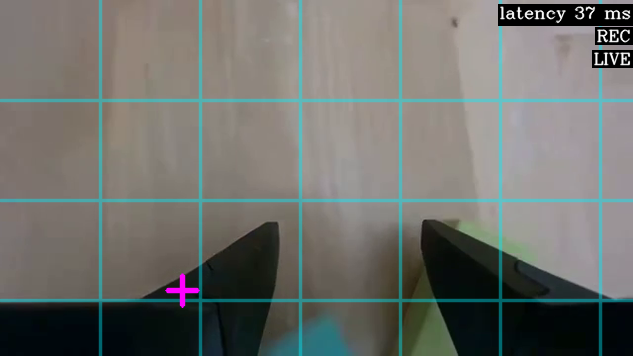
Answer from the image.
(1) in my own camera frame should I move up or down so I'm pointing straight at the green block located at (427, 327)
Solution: down
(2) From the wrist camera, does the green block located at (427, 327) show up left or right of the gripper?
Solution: right
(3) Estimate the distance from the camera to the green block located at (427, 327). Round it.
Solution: 4 inches
